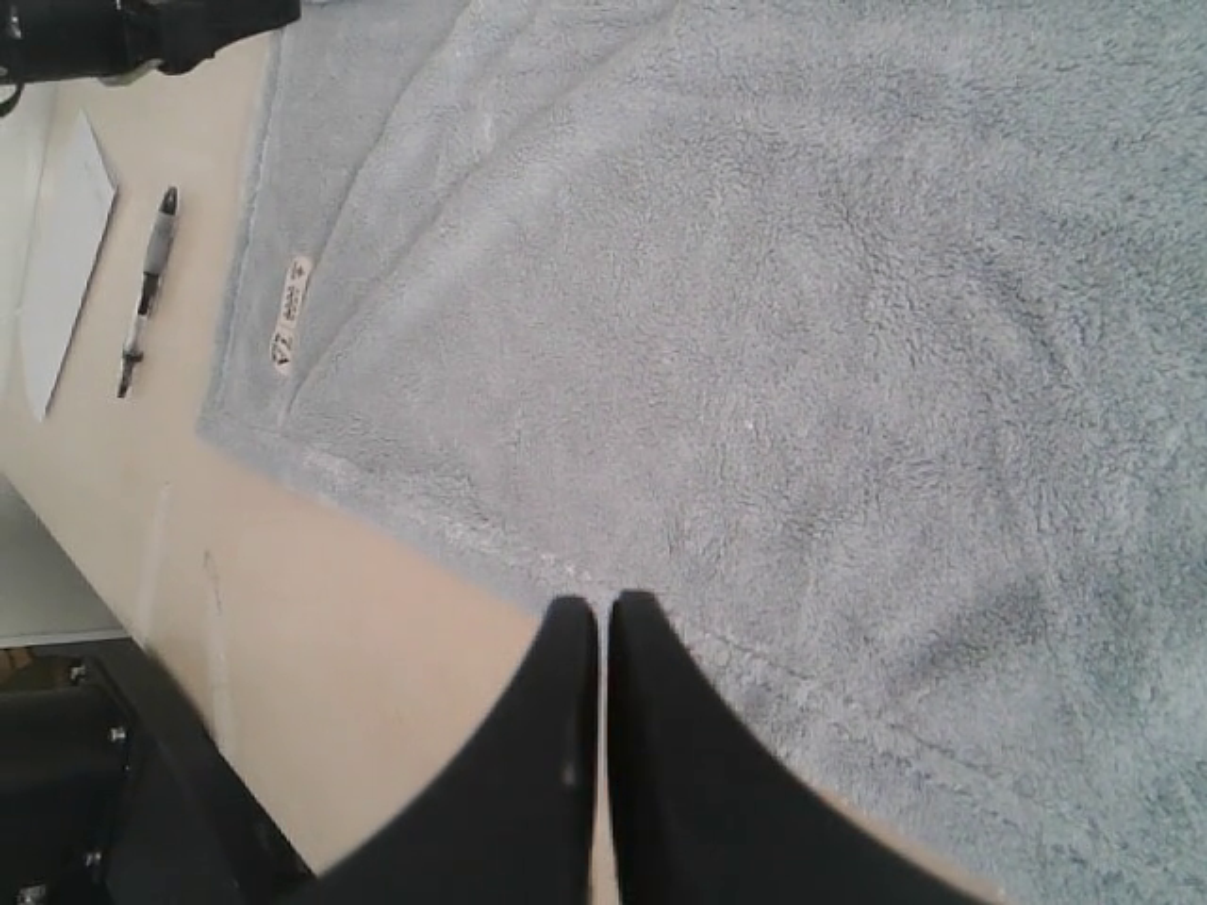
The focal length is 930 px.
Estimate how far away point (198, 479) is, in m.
0.494
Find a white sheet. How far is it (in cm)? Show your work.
Location: (63, 236)
Edge pixels: (36, 416), (91, 127)
Size in the image = sqrt((91 - 36)**2 + (416 - 127)**2) = 294 px
Physical size ~ 22.1 cm
Distance = focal length * physical size / size in the image = 930 * 22.1 / 294 = 69.9 cm
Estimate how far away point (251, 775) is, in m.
0.413
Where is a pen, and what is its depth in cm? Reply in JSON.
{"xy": [148, 285], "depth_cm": 57.2}
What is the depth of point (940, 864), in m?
0.203
